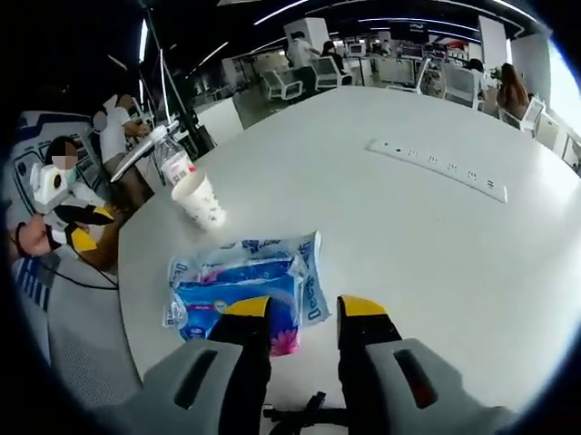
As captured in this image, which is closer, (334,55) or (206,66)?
(334,55)

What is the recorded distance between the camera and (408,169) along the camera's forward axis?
10.92 inches

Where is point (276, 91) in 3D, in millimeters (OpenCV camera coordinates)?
(-353, -1910, 2587)

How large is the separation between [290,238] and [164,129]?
10.24 inches

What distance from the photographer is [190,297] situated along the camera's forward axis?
157mm

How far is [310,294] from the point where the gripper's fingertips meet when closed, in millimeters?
39

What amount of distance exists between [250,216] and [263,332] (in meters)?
0.229

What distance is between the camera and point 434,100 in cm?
52.8

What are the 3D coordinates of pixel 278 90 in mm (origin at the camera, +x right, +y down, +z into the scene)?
(-319, -1892, 2539)

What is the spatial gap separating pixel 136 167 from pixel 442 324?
7.123 feet

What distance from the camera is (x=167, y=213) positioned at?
14.28 inches

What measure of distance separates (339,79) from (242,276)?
280.9 centimetres

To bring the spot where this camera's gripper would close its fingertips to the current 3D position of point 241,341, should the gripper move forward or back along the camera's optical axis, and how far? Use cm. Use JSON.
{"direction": "back", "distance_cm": 6.9}

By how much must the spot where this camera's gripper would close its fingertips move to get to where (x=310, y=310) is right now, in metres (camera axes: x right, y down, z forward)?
(-0.001, 0.032, 0.027)

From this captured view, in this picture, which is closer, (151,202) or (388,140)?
(388,140)

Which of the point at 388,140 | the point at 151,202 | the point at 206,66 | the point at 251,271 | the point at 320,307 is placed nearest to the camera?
the point at 320,307

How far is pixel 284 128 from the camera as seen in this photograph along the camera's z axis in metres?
0.520

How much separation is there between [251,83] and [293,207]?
5.053 m

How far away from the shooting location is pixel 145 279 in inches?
9.45

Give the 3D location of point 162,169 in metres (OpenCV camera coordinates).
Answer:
(-0.226, -0.070, 0.254)

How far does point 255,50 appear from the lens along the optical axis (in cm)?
354.9

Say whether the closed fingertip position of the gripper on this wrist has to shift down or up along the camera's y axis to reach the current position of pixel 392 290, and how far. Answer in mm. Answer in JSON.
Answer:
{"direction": "down", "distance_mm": 22}

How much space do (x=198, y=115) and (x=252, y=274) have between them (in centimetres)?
186.7

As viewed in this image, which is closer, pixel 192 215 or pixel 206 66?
pixel 192 215

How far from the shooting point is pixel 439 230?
189 mm

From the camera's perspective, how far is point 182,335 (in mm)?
134

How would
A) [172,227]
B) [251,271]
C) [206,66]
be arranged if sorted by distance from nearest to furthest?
[251,271]
[172,227]
[206,66]
